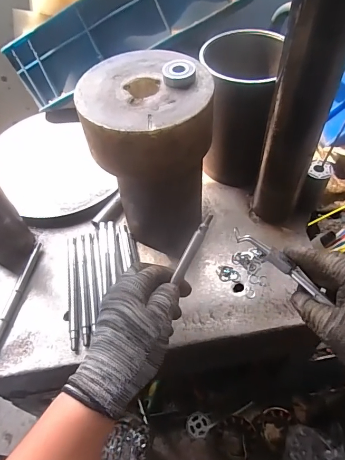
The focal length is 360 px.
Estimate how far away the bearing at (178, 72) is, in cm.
37.6
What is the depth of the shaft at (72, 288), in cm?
47.6
